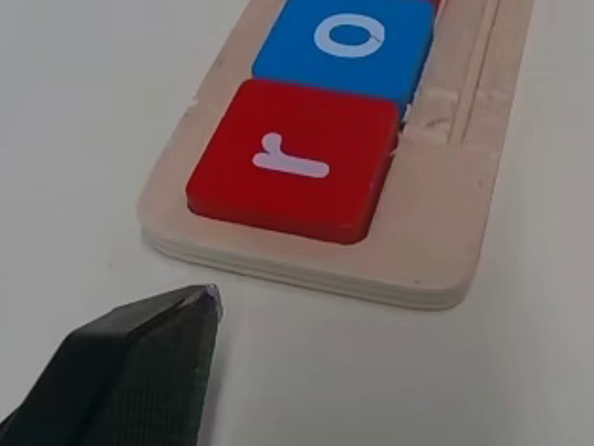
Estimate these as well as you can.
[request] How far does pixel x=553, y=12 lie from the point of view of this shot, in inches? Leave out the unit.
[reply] 6
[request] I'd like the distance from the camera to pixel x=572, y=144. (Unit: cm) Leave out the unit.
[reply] 13
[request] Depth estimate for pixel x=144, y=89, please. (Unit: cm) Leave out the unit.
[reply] 15
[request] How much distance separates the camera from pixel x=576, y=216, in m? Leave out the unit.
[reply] 0.12
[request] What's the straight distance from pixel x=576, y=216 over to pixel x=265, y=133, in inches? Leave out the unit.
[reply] 2
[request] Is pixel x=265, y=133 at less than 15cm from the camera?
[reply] yes
